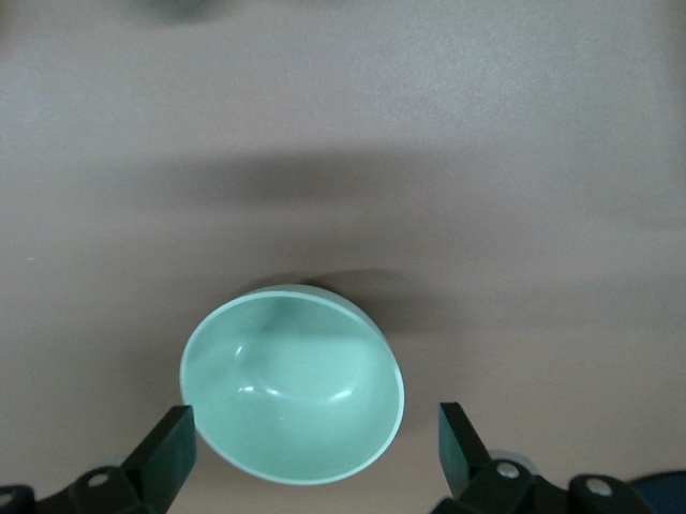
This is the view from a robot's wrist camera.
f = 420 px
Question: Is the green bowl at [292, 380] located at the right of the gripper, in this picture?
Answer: No

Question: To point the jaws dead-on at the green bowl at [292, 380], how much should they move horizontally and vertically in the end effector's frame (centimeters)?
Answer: 2.6 cm left; 4.3 cm down

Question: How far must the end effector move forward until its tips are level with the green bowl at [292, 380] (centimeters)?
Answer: Roughly 12.9 cm

